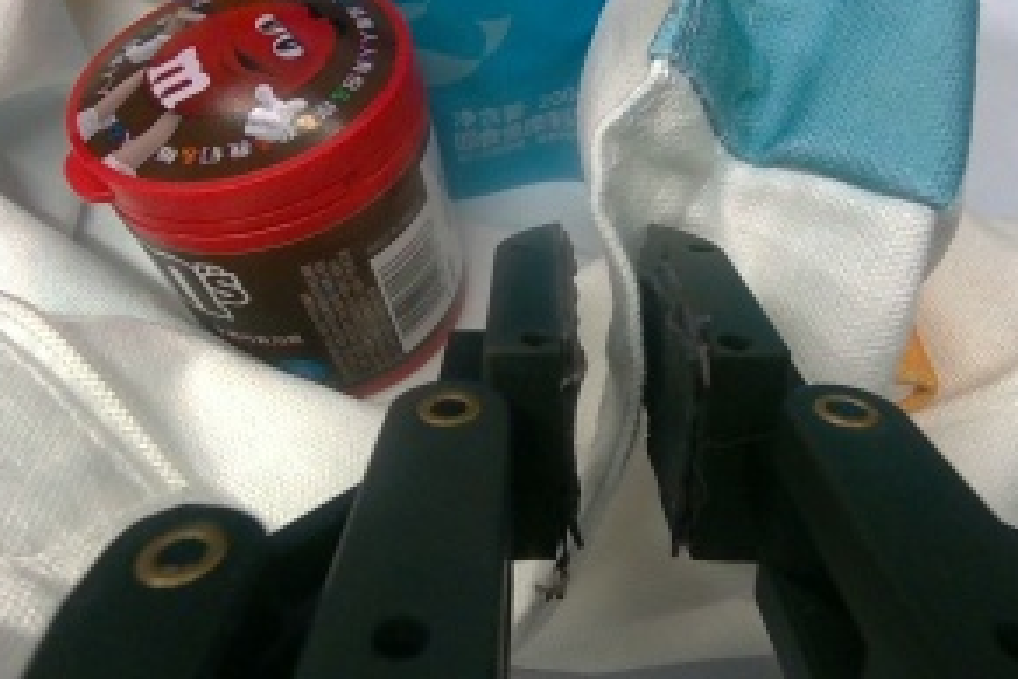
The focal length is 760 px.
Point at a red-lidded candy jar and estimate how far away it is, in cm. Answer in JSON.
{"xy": [264, 180], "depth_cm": 12.4}
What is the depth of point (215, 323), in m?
0.152
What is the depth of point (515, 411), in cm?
7.8
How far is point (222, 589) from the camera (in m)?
0.053
